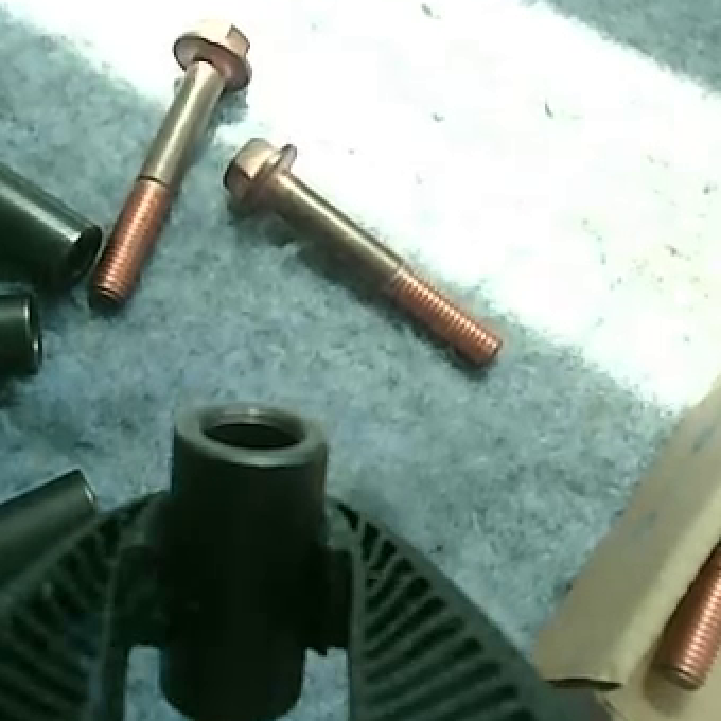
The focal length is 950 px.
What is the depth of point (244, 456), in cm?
11.3
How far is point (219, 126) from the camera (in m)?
0.238
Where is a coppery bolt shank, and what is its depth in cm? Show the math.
Pixel: (213, 49)
Edge pixels: (128, 297), (225, 23)
Apparent span = sqrt((225 - 128)^2 + (297 - 23)^2) = 291 px
Real span: about 7.1 cm
Distance from the camera = focal length * real span / apparent span = 950 * 7.1 / 291 = 23.2 cm
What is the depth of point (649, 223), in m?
0.242
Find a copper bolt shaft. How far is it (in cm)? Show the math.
Pixel: (259, 181)
Edge pixels: (236, 159), (467, 312)
Apparent span = sqrt((467 - 236)^2 + (312 - 159)^2) = 277 px
Real span: about 6.3 cm
Distance from the camera = focal length * real span / apparent span = 950 * 6.3 / 277 = 21.6 cm
